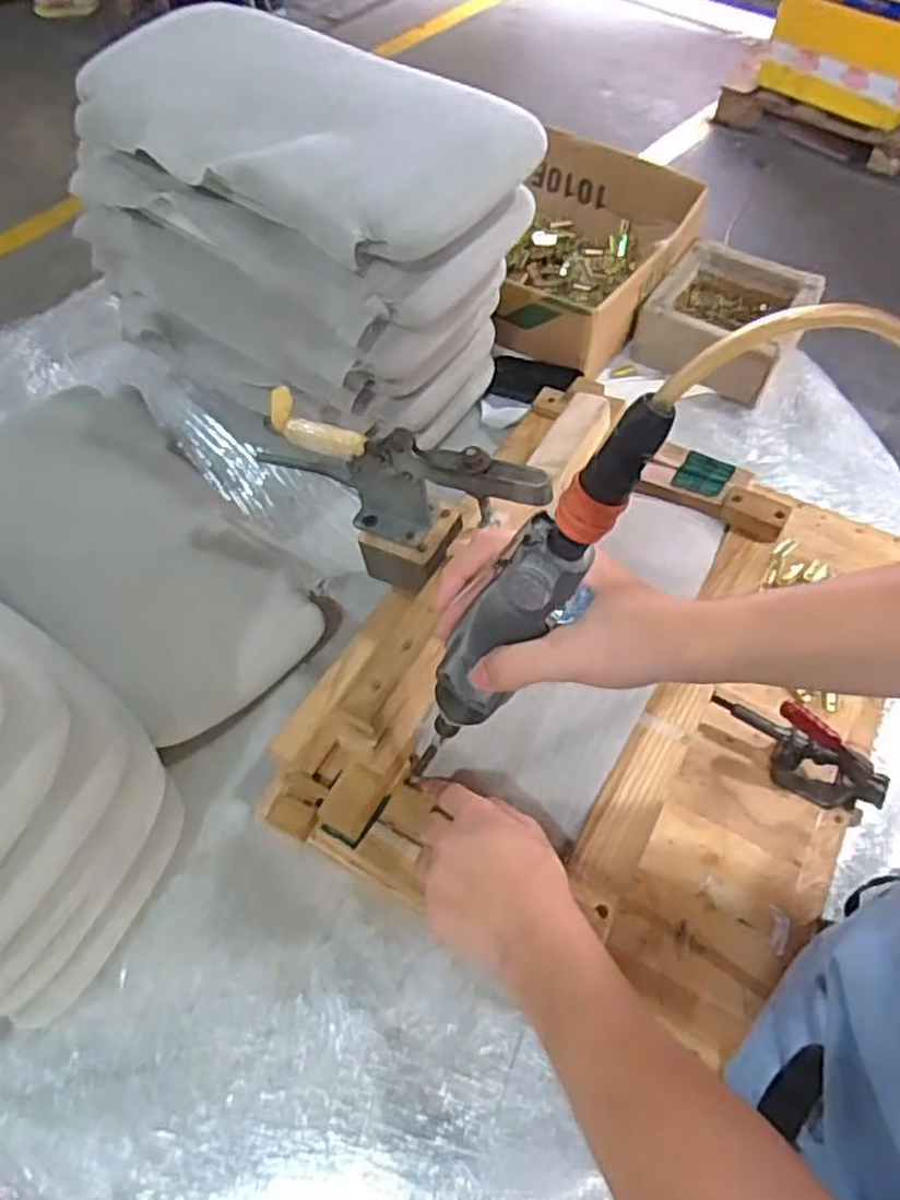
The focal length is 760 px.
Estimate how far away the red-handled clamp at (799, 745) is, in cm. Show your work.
Edges: (715, 693), (852, 809)
Real size ~ 14.3 cm
Size in the image = sqrt((852 - 715)**2 + (809 - 693)**2) = 180 px
Depth = focal length * real size / size in the image = 760 * 14.3 / 180 = 60.4 cm
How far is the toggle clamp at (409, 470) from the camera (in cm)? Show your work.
Edges: (269, 415), (548, 503)
Real size ~ 24.2 cm
Size in the image = sqrt((548 - 269)**2 + (503 - 415)**2) = 293 px
Depth = focal length * real size / size in the image = 760 * 24.2 / 293 = 62.8 cm
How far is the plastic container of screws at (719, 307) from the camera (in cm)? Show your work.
Edges: (652, 291), (793, 345)
Real size ~ 18.0 cm
Size in the image = sqrt((793 - 652)**2 + (345 - 291)**2) = 151 px
Depth = focal length * real size / size in the image = 760 * 18.0 / 151 = 90.6 cm
